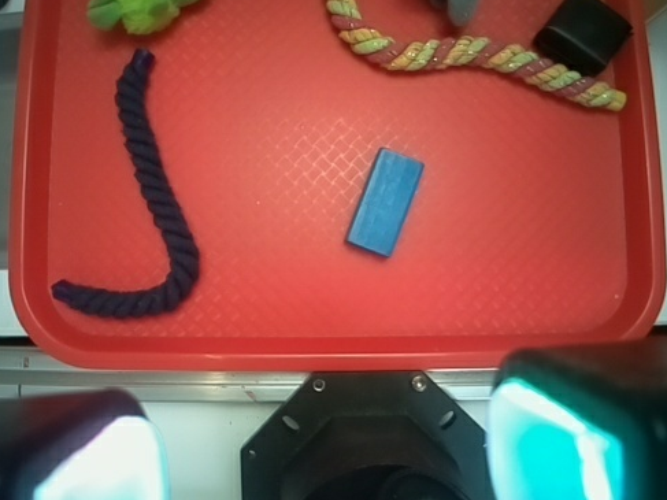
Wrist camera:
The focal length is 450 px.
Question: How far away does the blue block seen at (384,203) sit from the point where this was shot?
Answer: 0.272 m

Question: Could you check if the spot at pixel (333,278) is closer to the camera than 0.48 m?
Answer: yep

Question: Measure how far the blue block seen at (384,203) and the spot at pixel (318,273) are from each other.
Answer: 0.058 m

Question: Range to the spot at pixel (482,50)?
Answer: 0.284 m

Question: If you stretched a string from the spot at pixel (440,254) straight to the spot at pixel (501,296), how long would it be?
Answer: 0.047 m

